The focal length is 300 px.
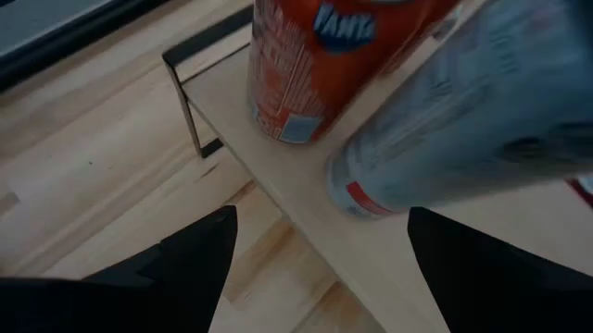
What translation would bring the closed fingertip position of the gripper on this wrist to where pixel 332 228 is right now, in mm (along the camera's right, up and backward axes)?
(12, -20, -88)

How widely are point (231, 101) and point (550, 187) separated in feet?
0.869

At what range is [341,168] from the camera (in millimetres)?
174

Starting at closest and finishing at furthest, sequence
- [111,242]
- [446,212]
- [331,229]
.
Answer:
[331,229], [446,212], [111,242]

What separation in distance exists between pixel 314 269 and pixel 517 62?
11.55 inches

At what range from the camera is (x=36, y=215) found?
0.937 ft

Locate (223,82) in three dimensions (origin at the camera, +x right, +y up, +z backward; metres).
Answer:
(-0.051, 0.059, -0.204)

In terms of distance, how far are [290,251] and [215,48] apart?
8.72 inches

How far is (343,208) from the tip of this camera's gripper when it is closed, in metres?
0.087

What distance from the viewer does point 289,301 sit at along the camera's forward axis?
0.312m

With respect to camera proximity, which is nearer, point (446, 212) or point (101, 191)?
point (446, 212)

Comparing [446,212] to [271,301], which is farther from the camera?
[271,301]

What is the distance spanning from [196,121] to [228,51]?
2.45 inches

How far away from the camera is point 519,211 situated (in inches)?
9.19

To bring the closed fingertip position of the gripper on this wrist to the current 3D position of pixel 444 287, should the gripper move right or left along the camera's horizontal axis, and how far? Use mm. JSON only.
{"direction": "right", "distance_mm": 32}

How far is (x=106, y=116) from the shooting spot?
1.055ft

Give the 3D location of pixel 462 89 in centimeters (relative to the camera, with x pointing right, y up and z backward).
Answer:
(4.5, 2.2, -8.2)

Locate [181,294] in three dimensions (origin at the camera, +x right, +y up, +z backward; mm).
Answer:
(-26, -28, -66)

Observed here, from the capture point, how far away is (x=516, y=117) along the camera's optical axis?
0.071 meters

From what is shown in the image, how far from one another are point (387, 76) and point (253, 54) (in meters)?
0.133

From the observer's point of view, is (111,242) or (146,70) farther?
(146,70)

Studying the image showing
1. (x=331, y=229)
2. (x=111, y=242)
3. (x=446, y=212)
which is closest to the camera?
(x=331, y=229)

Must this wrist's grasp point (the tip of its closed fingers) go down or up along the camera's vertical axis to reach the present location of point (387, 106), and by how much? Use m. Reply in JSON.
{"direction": "up", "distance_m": 0.045}

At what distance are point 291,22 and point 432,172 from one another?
7.1cm

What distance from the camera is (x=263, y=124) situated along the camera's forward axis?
18.6 centimetres

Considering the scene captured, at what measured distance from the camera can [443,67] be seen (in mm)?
90

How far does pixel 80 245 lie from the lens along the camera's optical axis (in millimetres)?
287
